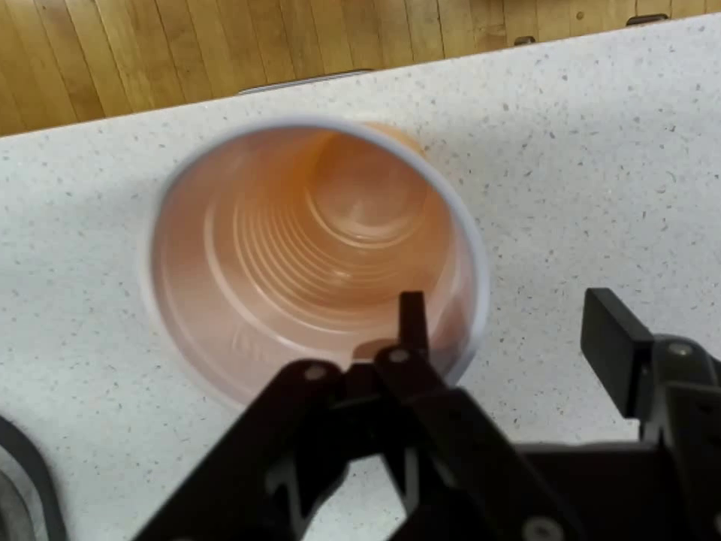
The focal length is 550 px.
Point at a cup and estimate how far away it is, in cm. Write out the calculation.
Position in the image: (480, 277)
Opposite edges: (146, 273), (479, 238)
Apparent size = √((479 − 146)² + (273 − 238)²) = 335 px
Actual size ≈ 8.9 cm
Depth = focal length × actual size ÷ apparent size = 550 × 8.9 ÷ 335 = 14.6 cm
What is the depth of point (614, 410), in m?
0.289
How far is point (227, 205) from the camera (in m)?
0.176
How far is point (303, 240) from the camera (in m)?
0.238
